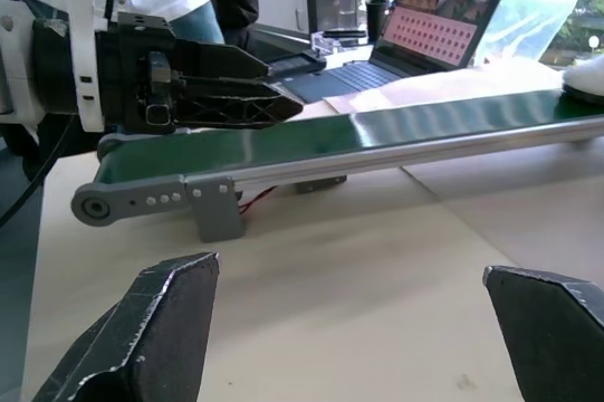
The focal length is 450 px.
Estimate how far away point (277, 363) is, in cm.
29.0
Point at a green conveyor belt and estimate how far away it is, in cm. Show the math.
Pixel: (483, 121)
Edge pixels: (101, 165), (592, 105)
Size in pixels = √((592 - 101)² + (165 - 105)²) = 495 px
Actual size ≈ 45.1 cm
Distance = focal length · actual size / size in pixels = 450 · 45.1 / 495 = 41.0 cm
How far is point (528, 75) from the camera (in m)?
0.65
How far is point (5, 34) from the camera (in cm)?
22.0
